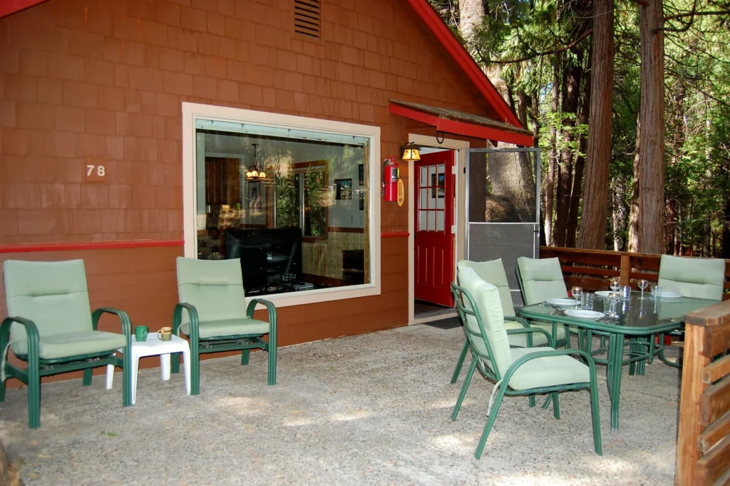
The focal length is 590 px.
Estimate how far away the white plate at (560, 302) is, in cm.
408.2
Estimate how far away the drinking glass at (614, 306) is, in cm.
407.2
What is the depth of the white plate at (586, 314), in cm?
369.5
